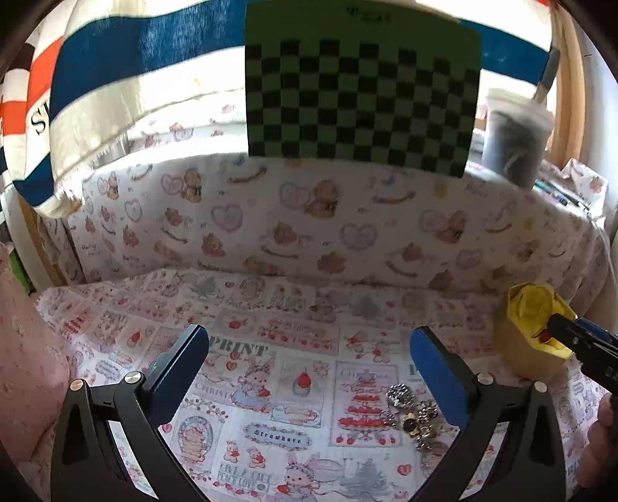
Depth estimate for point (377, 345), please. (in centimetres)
Around 20 centimetres
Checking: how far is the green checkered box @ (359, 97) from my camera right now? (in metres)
Around 0.13 metres
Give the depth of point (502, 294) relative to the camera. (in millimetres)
Around 239 millimetres
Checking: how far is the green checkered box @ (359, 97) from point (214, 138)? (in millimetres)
Around 202 millimetres
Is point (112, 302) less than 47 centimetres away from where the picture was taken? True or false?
True
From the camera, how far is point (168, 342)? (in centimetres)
Around 19 centimetres
